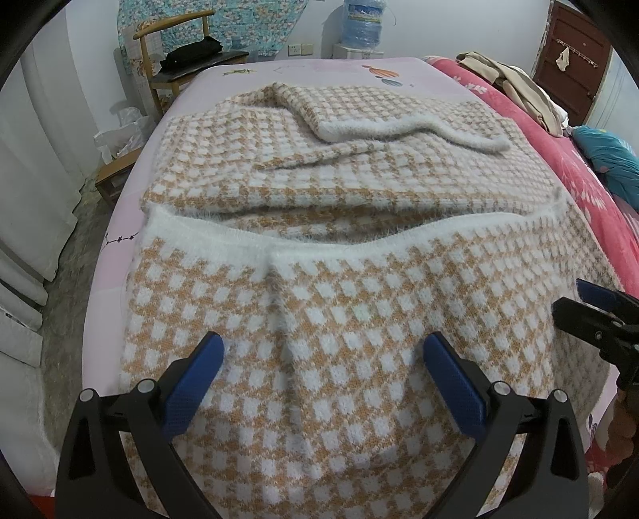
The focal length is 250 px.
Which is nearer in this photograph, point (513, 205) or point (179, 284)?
point (179, 284)

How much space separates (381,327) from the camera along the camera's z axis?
0.336 ft

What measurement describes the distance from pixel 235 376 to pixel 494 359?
0.11 m

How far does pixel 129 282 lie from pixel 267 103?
213 millimetres

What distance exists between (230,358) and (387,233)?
4.01 inches

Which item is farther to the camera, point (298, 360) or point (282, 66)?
point (282, 66)

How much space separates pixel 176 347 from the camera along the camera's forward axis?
0.309ft

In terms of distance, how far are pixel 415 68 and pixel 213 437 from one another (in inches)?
26.40

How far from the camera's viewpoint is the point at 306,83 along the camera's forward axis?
12.24 inches

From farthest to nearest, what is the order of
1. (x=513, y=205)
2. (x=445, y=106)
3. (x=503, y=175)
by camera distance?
(x=445, y=106) → (x=503, y=175) → (x=513, y=205)

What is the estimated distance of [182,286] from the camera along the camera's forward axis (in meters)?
0.10

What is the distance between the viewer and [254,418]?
8.6 centimetres

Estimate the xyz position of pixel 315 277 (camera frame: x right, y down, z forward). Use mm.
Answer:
(-2, 4, 113)

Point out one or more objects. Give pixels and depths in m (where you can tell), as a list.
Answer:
- pink bed [239,76]: 0.328 m
- red blanket [559,159]
- checked sweater [340,319]: 0.103 m
- wooden chair [147,58]
- white cuff [397,130]: 0.165 m
- water bottle [363,24]

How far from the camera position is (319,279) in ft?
0.37

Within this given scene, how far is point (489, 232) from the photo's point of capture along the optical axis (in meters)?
0.12

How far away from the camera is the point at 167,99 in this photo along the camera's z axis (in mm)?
991

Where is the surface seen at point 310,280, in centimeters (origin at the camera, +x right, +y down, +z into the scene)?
(-0.4, 0.5, 11.2)
